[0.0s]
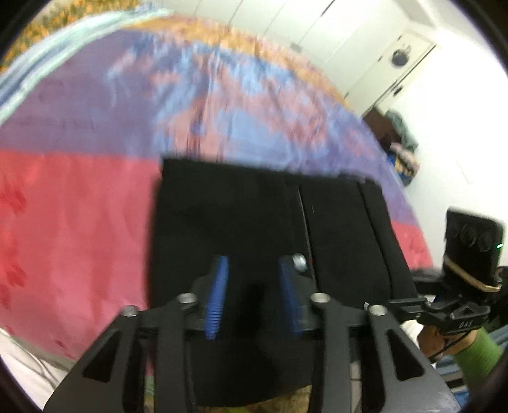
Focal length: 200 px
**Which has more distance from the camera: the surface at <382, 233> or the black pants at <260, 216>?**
the surface at <382, 233>

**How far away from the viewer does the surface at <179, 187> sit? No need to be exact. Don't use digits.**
nineteen centimetres

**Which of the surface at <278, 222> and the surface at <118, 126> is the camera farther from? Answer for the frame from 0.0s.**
the surface at <118, 126>

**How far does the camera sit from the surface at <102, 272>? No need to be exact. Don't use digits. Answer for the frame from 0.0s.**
fourteen centimetres

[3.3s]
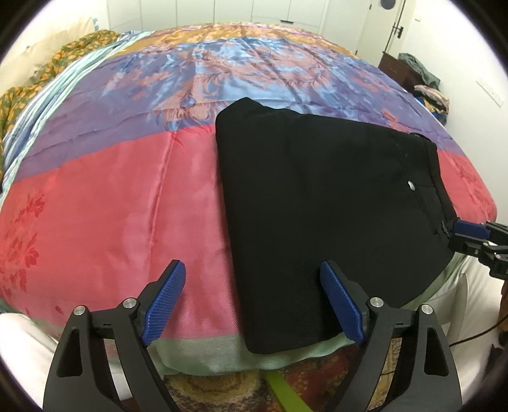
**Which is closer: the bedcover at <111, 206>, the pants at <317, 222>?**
the pants

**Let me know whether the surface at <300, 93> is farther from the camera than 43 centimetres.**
nope

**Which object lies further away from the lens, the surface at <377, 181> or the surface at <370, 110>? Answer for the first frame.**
the surface at <370, 110>

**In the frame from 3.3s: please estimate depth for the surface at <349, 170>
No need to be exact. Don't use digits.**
sixteen centimetres

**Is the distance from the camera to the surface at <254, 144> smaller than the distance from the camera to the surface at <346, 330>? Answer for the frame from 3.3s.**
nope

